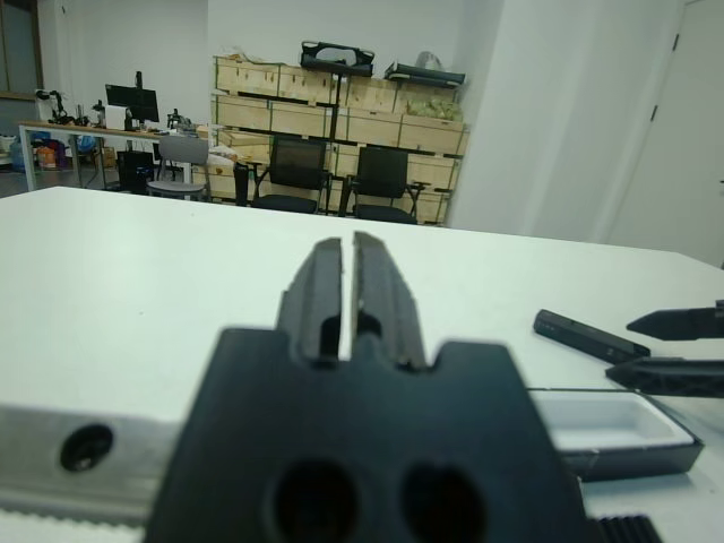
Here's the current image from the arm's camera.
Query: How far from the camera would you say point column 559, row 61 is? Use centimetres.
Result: 233.5cm
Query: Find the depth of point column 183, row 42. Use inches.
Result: 126.1in
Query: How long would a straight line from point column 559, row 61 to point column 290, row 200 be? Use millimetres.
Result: 2158mm
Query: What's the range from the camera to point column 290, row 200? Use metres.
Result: 2.500m
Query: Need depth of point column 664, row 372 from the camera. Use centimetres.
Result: 22.2cm
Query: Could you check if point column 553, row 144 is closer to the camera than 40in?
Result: no
